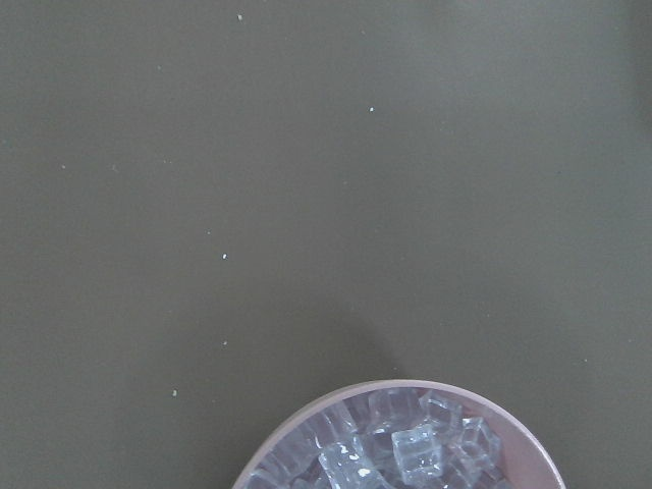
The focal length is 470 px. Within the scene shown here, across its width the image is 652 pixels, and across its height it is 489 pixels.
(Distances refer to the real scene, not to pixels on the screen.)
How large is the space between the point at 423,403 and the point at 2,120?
1.076 ft

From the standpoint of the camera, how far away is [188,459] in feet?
1.046

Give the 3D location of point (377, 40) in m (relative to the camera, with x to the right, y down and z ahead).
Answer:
(0.039, -0.159, 0.363)

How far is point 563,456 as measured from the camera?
1.185 feet

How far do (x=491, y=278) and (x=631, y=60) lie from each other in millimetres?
226

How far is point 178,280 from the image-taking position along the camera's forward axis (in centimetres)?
32.7

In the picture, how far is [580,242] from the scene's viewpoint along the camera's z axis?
1.236 feet

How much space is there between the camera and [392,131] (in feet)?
1.178

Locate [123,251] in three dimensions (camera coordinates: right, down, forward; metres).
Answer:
(-0.138, 0.003, 0.322)

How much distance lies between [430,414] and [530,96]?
26.2cm

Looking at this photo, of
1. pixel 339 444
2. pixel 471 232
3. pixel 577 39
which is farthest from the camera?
pixel 577 39

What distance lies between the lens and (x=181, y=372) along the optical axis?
1.058 feet

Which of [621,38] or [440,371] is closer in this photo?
[440,371]

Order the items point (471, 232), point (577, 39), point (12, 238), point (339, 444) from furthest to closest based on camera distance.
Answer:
point (577, 39), point (471, 232), point (12, 238), point (339, 444)

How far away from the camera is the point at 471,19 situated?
14.82 inches

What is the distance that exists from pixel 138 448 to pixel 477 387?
243 millimetres

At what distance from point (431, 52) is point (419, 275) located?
0.571 ft

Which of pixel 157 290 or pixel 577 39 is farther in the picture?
pixel 577 39

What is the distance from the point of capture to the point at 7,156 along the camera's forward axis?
12.41 inches

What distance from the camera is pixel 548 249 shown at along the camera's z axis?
372mm

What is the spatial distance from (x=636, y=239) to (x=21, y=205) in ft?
1.512

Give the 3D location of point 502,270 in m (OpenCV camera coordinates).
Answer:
(0.136, 0.018, 0.365)

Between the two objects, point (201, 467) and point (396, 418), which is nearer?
point (396, 418)
